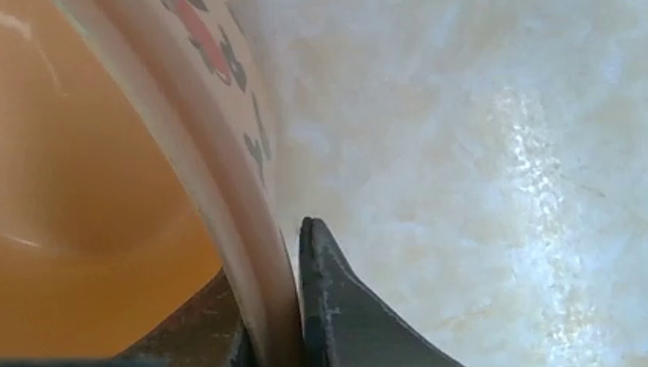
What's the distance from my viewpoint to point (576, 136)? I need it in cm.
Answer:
32.9 cm
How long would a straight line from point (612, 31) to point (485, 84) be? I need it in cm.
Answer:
6.5 cm
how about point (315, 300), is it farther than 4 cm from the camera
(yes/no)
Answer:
yes
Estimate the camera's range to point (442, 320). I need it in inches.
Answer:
13.8 in
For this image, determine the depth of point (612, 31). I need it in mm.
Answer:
319 mm
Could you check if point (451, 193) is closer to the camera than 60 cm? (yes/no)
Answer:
yes
